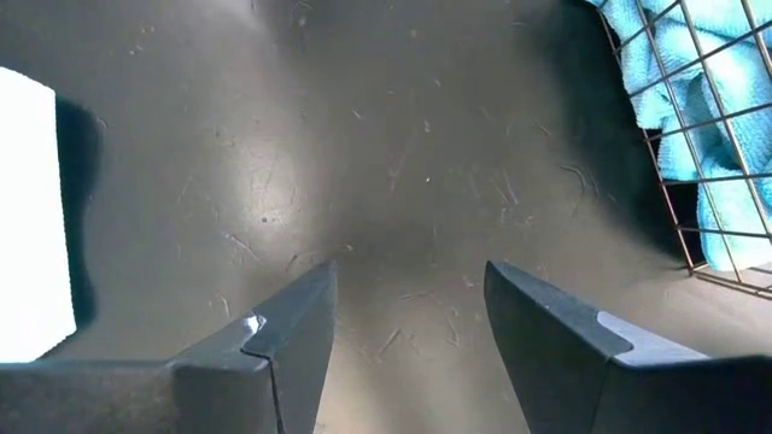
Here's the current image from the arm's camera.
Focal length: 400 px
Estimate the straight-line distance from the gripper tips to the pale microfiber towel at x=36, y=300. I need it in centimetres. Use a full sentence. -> From the fingertips, the distance to the pale microfiber towel at x=36, y=300 comes to 19.5 cm.
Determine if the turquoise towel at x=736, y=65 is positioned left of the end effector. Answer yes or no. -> no
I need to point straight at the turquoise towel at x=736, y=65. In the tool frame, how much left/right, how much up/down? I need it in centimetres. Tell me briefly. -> You'd move 14.5 cm to the right and 5.7 cm up.
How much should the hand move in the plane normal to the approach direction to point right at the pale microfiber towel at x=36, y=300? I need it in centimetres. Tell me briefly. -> Go 17.7 cm to the left and 4.8 cm down.
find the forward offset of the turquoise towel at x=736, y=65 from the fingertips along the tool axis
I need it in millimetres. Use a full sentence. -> Along the gripper's pointing direction, the turquoise towel at x=736, y=65 lies ahead of the fingertips by 89 mm.
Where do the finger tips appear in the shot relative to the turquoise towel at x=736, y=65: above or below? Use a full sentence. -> In the shot, the finger tips are below the turquoise towel at x=736, y=65.
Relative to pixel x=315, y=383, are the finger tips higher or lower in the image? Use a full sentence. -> The finger tips are higher in the image.
